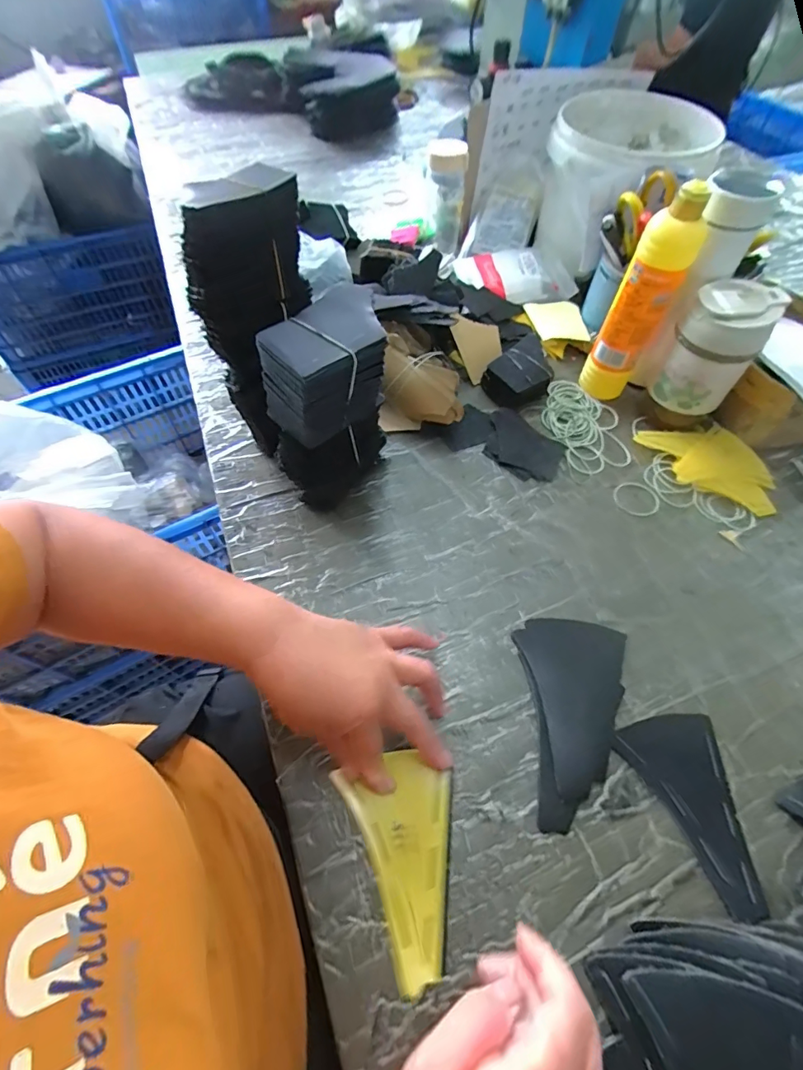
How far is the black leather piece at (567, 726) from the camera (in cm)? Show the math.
Edges: (536, 618), (565, 835)
Physical size ≈ 17.7 cm
Apparent size = √((565 − 536)² + (835 − 618)²) = 219 px
Focal length ≈ 470 px
Depth = focal length × physical size ÷ apparent size = 470 × 17.7 ÷ 219 = 38.0 cm
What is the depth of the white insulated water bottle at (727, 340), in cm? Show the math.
Edges: (755, 281), (679, 416)
Physical size ≈ 16.4 cm
Apparent size = √((755 − 679)² + (416 − 281)²) = 155 px
Depth = focal length × physical size ÷ apparent size = 470 × 16.4 ÷ 155 = 49.7 cm
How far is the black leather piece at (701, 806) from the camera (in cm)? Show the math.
Edges: (670, 713), (735, 921)
Physical size ≈ 16.0 cm
Apparent size = √((735 − 670)² + (921 − 713)²) = 218 px
Depth = focal length × physical size ÷ apparent size = 470 × 16.0 ÷ 218 = 34.5 cm
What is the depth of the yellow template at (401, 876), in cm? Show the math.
Edges: (339, 770), (414, 1003)
Physical size ≈ 16.8 cm
Apparent size = √((414 − 339)² + (1003 − 770)²) = 245 px
Depth = focal length × physical size ÷ apparent size = 470 × 16.8 ÷ 245 = 32.2 cm
